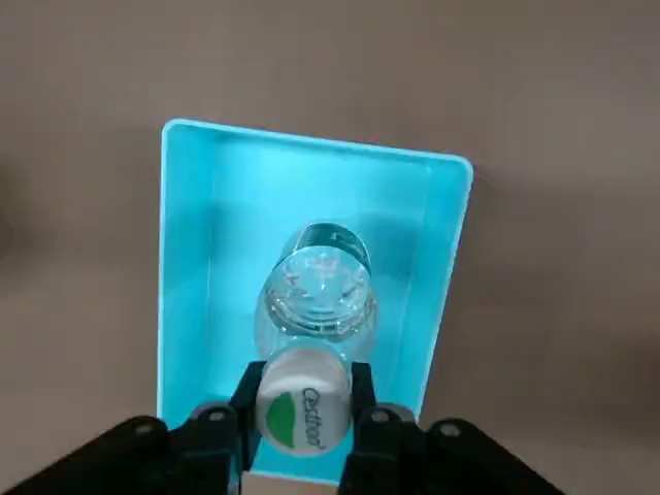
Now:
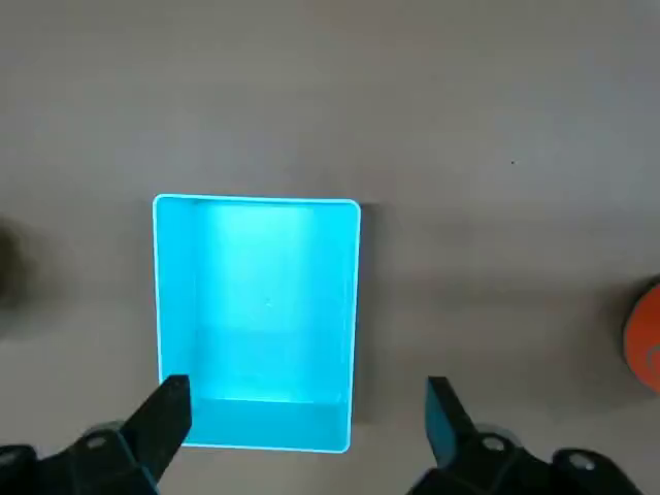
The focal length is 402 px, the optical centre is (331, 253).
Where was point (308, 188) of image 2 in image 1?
[381, 132]
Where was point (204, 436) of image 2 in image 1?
hidden
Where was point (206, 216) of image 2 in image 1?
[233, 156]
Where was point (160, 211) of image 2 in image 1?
[171, 143]
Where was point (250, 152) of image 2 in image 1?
[305, 71]
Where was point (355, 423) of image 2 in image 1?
hidden
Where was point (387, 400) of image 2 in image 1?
[441, 416]
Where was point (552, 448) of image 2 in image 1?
[634, 492]
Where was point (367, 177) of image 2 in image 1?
[465, 127]
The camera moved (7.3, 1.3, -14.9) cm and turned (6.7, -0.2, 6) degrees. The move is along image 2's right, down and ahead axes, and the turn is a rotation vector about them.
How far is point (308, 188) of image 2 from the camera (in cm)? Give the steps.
Same point in image 1: (381, 132)
Lens distortion: small
Without the rotation = (381, 132) rotated by (-6.7, 0.2, -6) degrees = (371, 177)
Disparity in x = 371 − 308 = 63 px
Pixels from centre = 371 − 331 = 40 px
Depth = (focal length × move right − pixels from centre × move ahead) ÷ disparity = (402 × 7.3 − 40 × (-14.9)) ÷ 63 = (2934.6 − (-596)) ÷ 63 = 3530.6 ÷ 63 = 56.0 cm
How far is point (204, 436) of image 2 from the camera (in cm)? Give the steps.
Same point in image 1: hidden, so can't triangulate
Depth ≈ 52.6 cm
